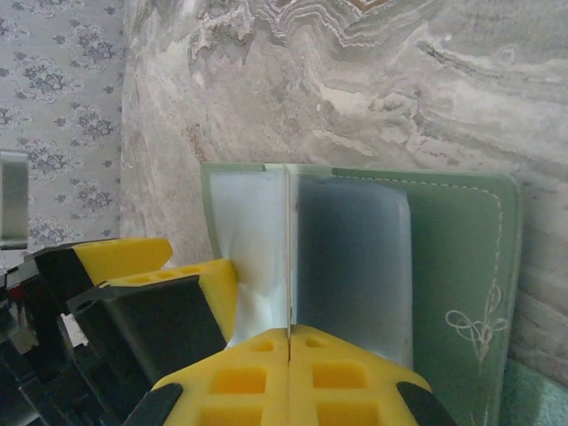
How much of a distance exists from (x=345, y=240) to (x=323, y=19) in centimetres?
8.4

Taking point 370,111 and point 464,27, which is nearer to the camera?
point 464,27

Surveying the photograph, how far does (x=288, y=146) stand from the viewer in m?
0.151

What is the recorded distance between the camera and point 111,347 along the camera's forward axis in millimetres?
129

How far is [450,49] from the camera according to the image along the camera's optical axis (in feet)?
0.291

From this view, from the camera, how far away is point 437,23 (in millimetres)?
91

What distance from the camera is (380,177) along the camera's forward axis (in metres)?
0.105

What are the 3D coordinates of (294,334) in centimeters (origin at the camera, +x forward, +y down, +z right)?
(8.5, 3.0, 0.2)

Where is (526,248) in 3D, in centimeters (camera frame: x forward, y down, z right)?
(7.5, 0.8, 5.3)

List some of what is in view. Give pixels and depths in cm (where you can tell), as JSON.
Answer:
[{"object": "credit card", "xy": [288, 254]}, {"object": "pale green card holder", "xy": [458, 266], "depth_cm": 8.5}]

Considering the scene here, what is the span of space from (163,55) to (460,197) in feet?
1.024

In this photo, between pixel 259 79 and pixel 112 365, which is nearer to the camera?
pixel 112 365

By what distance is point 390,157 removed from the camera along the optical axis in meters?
0.106

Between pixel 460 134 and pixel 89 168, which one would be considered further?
pixel 89 168

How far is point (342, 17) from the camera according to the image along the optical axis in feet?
0.400

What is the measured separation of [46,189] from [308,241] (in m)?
0.529

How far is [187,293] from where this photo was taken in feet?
0.470

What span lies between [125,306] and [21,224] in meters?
0.064
